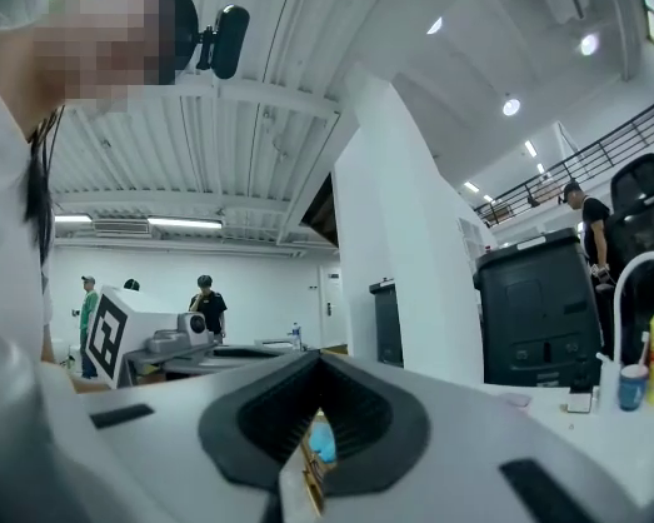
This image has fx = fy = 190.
For this image, determine the depth of the surface at (300,184). Use feet. Just the number.
=> 7.4
Work out whether the surface at (414,210) or the surface at (314,305) is the more distant one.
=> surface at (314,305)
The surface at (209,180) — depth? Use feet. Just the number.
=> 7.2
Which of the surface at (168,174) and the surface at (439,315) is at the greater distance from the camera?
=> surface at (168,174)
What's the z-distance of the surface at (394,245) from the camera? Use feet. Just the number.
=> 2.4
need distance the surface at (414,210) to the surface at (300,184)
Use feet. Just the number.
=> 6.2
